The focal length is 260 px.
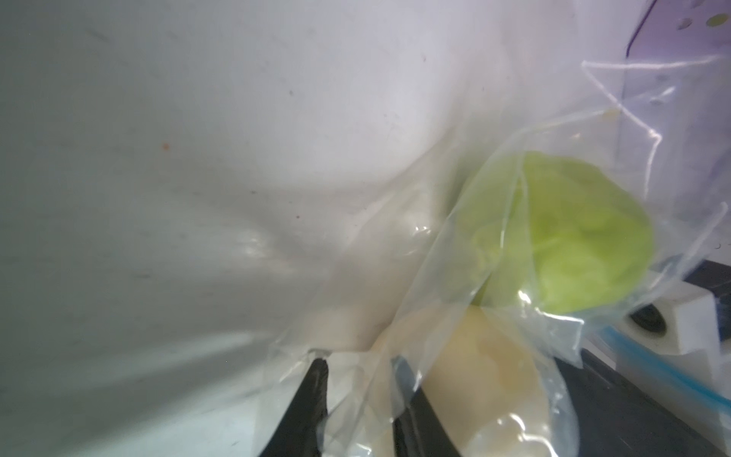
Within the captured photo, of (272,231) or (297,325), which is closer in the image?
(272,231)

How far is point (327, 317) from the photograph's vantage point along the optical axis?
107mm

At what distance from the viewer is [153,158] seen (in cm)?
5.3

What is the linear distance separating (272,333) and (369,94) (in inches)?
3.24

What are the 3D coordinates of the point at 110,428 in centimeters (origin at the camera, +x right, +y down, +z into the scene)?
(-7.0, 5.3, 7.1)

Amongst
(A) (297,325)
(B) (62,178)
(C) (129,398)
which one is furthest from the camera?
(A) (297,325)

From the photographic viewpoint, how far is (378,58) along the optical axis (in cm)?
7.1

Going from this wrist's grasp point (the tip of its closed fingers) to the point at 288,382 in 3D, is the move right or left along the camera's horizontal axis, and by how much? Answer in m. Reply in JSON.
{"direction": "left", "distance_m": 0.031}

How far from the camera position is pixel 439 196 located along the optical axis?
11.2 centimetres

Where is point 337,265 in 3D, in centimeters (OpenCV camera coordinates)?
(-0.9, 1.4, 9.8)

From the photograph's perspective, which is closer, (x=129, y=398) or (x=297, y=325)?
(x=129, y=398)

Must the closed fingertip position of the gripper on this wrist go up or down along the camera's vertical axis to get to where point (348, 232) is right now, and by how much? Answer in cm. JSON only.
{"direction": "up", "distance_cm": 4.8}

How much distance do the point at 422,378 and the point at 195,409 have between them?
0.263ft

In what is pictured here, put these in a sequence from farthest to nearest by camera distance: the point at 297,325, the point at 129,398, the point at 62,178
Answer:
the point at 297,325 > the point at 129,398 > the point at 62,178

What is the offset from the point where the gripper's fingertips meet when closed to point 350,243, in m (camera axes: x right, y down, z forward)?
(-0.004, -0.044, 0.001)

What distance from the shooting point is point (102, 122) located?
0.047 meters

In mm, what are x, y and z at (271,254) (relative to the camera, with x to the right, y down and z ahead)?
(-28, 9, 79)

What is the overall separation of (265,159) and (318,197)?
0.75 inches

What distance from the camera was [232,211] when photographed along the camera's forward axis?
2.63 inches

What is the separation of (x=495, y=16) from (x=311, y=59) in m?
0.074

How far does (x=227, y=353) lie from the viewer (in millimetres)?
85

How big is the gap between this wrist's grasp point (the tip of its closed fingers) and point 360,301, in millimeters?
28

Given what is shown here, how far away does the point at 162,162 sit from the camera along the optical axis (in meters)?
0.054

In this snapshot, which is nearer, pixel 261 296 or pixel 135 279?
pixel 135 279

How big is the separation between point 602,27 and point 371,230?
0.184 m

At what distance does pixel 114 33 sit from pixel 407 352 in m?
0.127

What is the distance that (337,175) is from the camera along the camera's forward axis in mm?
80
